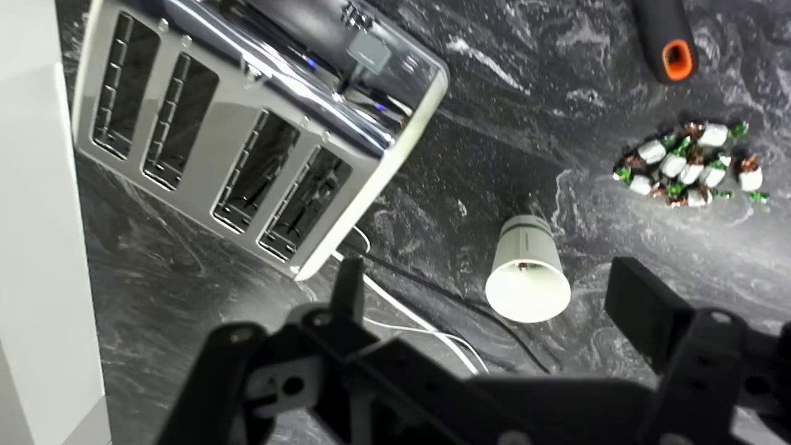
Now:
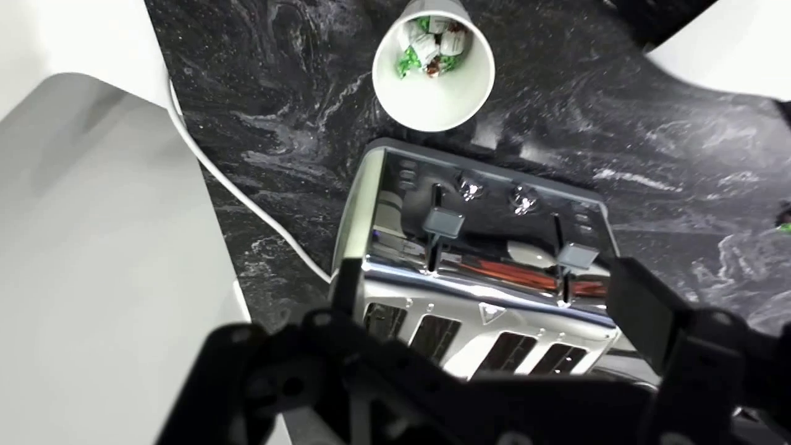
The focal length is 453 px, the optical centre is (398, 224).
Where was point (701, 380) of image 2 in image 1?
on the gripper
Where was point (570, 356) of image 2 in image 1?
[335, 172]
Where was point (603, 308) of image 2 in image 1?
[375, 123]
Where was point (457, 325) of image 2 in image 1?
[215, 81]
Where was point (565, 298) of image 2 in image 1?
[340, 92]
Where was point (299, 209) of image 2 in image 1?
out of view
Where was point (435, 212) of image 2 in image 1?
out of view
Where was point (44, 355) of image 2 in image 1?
out of view
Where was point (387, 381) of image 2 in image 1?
on the gripper
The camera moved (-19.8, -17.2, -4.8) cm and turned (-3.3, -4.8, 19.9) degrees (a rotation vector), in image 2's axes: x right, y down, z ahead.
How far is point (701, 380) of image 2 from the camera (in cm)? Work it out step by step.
In image 1: it moves with the camera, so can't triangulate
Estimated depth ~ 8.6 cm
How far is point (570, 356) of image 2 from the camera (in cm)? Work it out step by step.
In image 1: (335, 172)
Lens distortion: small
Corrected for the turn = (335, 172) rotated by (3.3, 4.8, -19.9) degrees = (354, 165)
Disparity in x = 354 - 570 = -216 px
Pixels from centre = 354 - 398 = -44 px
Depth = (focal length * move right - pixels from centre * move ahead) / disparity = (453 * (-19.8) - (-44) * (-4.8)) / (-216) = (-8969.4 - 211.2) / (-216) = -9180.6 / (-216) = 42.5 cm
